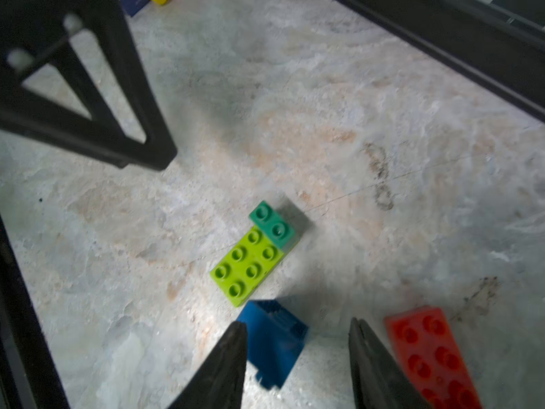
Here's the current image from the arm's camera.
Q1. Trimming the image upward from its lower edge, which of the red studded brick at (428, 349) or the dark-green brick at (273, 222) is the first to be trimmed off?
A1. the red studded brick

Q2. A lid slides in horizontally and hides the dark-blue brick at (273, 340) only after hiding the red studded brick at (428, 349). From which side of the image does it enter: left or right?
A2. right

Q3. Is it wrong to say the dark-green brick at (273, 222) isn't to the right of the red studded brick at (428, 349)?
A3. no

